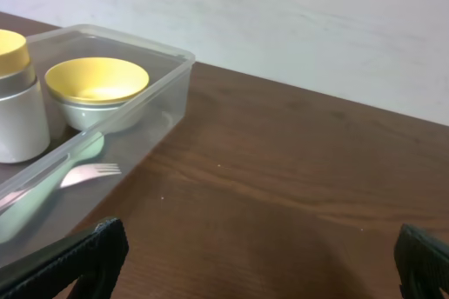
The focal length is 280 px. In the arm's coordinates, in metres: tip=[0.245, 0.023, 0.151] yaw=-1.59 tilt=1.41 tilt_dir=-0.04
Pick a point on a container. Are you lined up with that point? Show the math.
Container: at (31, 211)
Going straight down, the gripper lands: below the image
Error right in the image ≈ -0.150 m
Error up in the image ≈ 0.076 m
Image right, in the arm's axes = (cos(yaw), sin(yaw)) = (cos(-1.59), sin(-1.59)) = (-0.019, -1.000)
Image up, in the arm's axes = (-sin(yaw), cos(yaw)) = (1.000, -0.019)
Move = error right × image right + error up × image up = -0.150 × (-0.019, -1.000) + 0.076 × (1.000, -0.019) = (0.079, 0.149) m
Goal = tip + move = (0.245, 0.023) + (0.079, 0.149) = (0.324, 0.172) m
Length of the move = √(0.079² + 0.149²) = 0.169 m
Lined up (within 0.02 m)? 0.169 ≥ 0.02, so no
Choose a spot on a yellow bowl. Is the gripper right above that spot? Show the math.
Yellow bowl: at (94, 81)
Going straight down, the gripper lands: below the image
Error right in the image ≈ -0.218 m
Error up in the image ≈ 0.307 m
Image right, in the arm's axes = (cos(yaw), sin(yaw)) = (cos(-1.59), sin(-1.59)) = (-0.019, -1.000)
Image up, in the arm's axes = (-sin(yaw), cos(yaw)) = (1.000, -0.019)
Move = error right × image right + error up × image up = -0.218 × (-0.019, -1.000) + 0.307 × (1.000, -0.019) = (0.311, 0.212) m
Goal = tip + move = (0.245, 0.023) + (0.311, 0.212) = (0.556, 0.235) m
Length of the move = √(0.311² + 0.212²) = 0.376 m
Lined up (within 0.02 m)? 0.376 ≥ 0.02, so no
